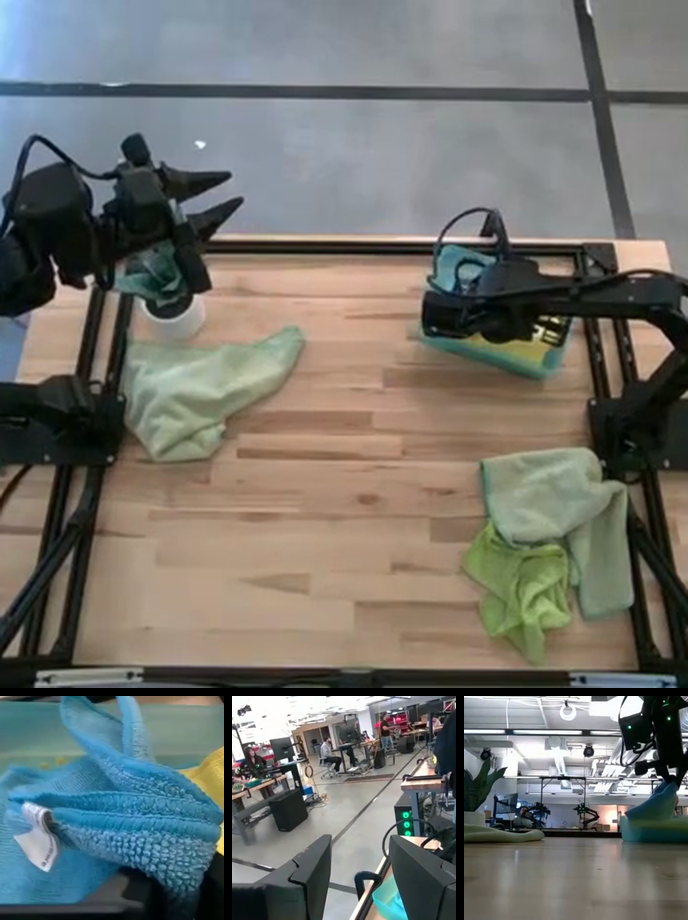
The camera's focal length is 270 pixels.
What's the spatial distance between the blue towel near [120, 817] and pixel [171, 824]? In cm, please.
1.7
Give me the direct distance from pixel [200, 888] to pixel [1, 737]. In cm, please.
25.1
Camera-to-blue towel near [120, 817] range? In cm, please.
8.5
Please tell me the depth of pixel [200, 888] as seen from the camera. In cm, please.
7.9
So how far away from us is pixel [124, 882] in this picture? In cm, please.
6.8
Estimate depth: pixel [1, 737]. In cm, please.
27.1
